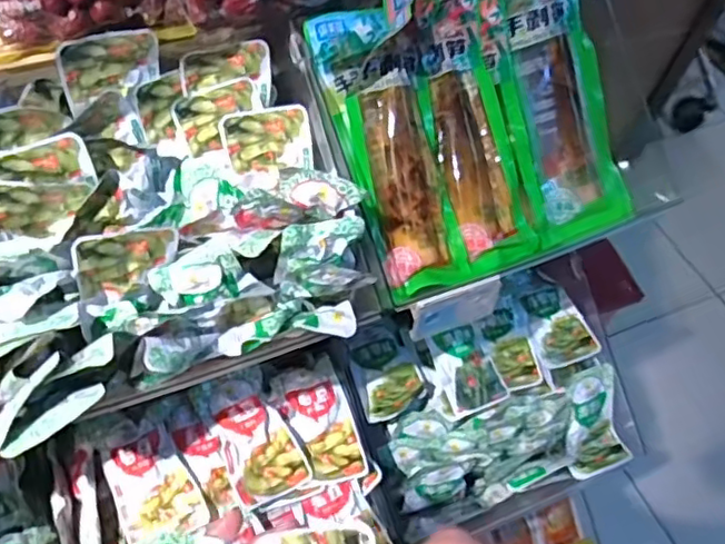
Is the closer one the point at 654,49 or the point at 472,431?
the point at 472,431

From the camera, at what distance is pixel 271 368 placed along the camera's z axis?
2.253 feet

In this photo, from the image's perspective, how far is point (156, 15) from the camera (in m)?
0.505

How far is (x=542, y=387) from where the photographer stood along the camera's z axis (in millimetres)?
752

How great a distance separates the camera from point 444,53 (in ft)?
1.936

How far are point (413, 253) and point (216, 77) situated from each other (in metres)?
0.219

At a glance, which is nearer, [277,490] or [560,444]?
[277,490]

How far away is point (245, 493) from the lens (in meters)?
0.577

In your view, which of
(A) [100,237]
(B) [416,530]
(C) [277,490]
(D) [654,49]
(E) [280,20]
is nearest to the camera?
(A) [100,237]

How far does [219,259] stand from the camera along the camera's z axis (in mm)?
473

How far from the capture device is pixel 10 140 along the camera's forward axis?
465mm

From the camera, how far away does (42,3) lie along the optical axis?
0.468 m

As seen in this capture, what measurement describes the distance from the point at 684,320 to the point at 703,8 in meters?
1.163

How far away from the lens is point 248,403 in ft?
2.003

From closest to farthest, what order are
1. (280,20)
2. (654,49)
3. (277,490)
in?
(280,20), (277,490), (654,49)

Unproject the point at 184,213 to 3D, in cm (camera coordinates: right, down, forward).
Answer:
(-14.8, -4.9, 53.9)

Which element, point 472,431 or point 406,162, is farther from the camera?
point 472,431

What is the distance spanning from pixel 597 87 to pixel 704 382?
1453 millimetres

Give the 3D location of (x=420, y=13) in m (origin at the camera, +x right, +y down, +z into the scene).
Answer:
(0.050, -0.222, 0.568)

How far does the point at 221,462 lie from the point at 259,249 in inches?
9.35

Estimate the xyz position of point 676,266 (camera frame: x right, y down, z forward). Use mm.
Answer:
(980, -18, 2119)

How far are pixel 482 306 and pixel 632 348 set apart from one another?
1474 mm

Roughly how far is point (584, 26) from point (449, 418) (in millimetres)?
415
